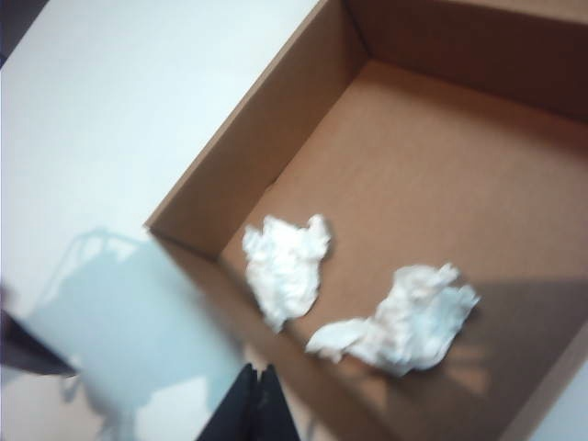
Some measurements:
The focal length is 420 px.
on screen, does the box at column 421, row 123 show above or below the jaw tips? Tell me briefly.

The box at column 421, row 123 appears above the jaw tips in the picture.

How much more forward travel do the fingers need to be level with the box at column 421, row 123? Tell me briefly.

The box: 0.183 m.

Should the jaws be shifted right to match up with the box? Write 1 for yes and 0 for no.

1

